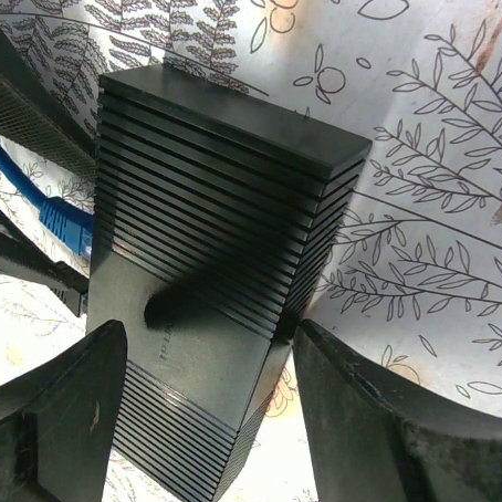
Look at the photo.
Q1. Fingertips to the black ribbed switch: how far, in cm? Leave out the unit.
A1. 5.7

